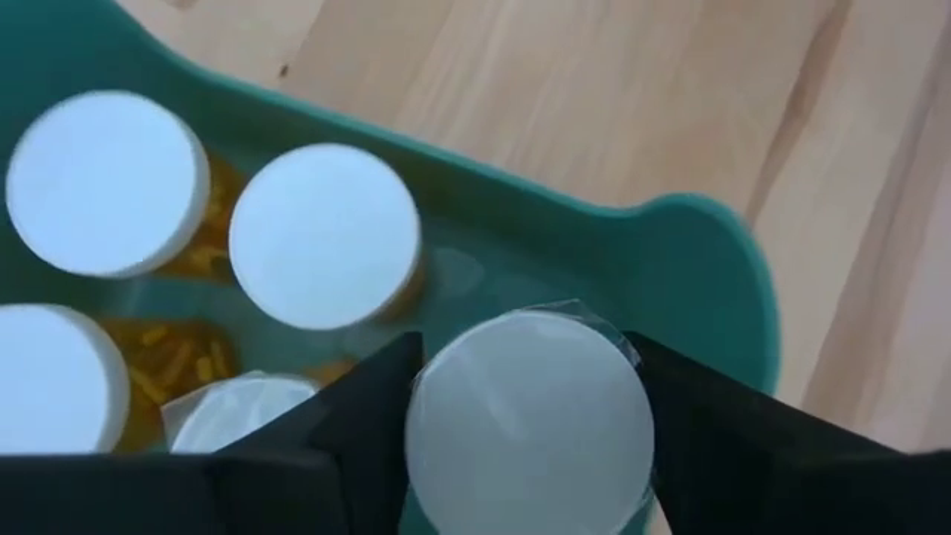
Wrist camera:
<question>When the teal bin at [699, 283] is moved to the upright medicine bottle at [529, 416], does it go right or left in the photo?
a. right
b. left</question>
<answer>b</answer>
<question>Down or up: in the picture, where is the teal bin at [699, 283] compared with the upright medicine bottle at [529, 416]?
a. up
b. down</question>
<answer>a</answer>
